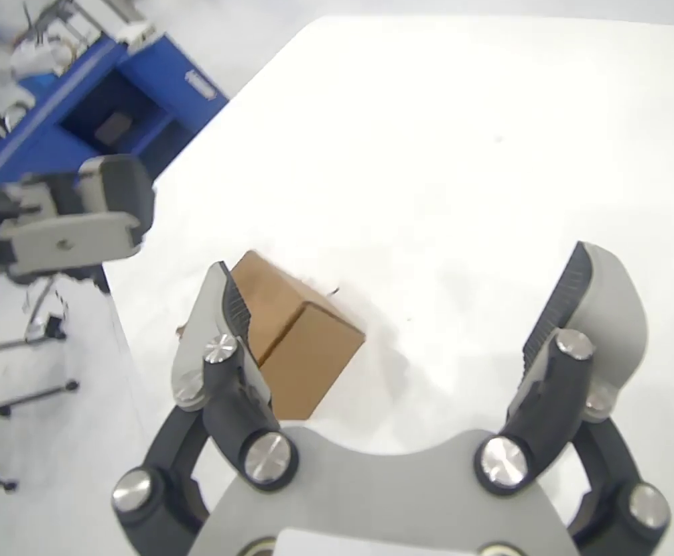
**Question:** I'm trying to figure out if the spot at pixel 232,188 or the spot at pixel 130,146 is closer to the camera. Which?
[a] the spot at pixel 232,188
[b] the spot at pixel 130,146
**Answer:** a

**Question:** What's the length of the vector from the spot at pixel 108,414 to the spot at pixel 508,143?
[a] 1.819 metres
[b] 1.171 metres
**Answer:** a

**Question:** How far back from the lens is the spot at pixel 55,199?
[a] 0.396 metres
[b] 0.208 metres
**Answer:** b

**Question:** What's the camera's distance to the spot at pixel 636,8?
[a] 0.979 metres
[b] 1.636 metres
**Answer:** a

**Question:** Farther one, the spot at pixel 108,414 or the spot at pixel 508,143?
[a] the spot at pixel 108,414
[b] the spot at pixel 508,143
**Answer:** a

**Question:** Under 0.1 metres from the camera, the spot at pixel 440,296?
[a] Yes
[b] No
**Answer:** b

